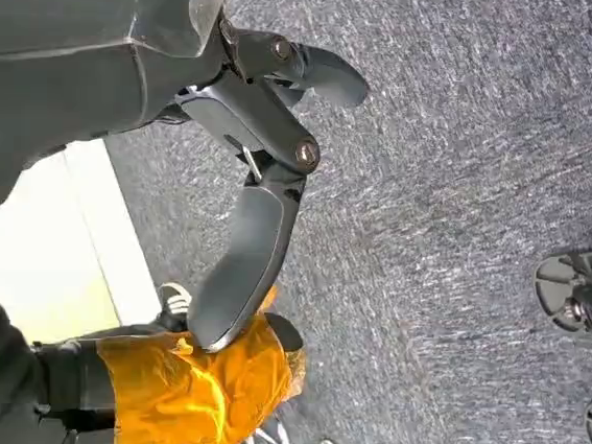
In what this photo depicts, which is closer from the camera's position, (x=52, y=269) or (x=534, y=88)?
(x=534, y=88)

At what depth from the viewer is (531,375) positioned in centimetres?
63.7

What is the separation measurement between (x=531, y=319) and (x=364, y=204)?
0.305 metres

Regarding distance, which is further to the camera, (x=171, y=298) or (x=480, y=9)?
(x=171, y=298)

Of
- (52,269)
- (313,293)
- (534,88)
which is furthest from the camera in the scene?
(52,269)

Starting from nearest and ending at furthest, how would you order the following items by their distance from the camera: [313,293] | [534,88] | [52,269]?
[534,88] → [313,293] → [52,269]

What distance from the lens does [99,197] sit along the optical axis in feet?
4.526

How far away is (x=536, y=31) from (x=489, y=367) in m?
0.474

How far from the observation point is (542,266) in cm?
57.2

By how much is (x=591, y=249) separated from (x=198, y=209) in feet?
2.851

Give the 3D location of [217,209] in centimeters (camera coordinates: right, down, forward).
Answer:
(-19.1, -3.1, 109.5)

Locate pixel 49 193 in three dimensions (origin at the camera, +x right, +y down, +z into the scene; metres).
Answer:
(-0.703, -0.081, 1.270)

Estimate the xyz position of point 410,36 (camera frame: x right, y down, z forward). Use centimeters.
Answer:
(16.2, -26.3, 62.9)

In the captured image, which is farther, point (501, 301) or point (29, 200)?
point (29, 200)

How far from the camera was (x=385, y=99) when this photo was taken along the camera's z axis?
0.683 meters

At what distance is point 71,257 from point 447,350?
1.069m

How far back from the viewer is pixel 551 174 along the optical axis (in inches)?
21.59

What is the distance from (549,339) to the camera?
605 millimetres

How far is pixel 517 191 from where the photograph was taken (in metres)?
0.582

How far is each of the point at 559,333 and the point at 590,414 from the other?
0.361 ft

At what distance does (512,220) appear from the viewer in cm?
59.8

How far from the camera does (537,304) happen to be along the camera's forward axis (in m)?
0.604

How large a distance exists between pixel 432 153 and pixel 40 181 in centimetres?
110.0
